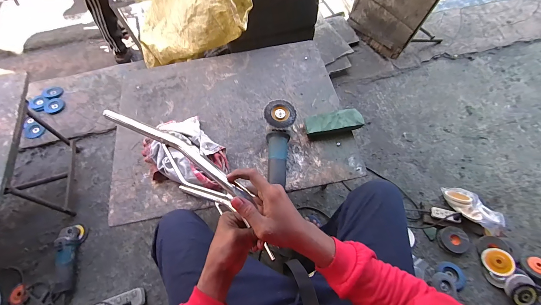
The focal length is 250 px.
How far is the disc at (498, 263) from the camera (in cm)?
94.7
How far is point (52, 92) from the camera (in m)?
1.438
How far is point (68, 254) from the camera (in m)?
0.967
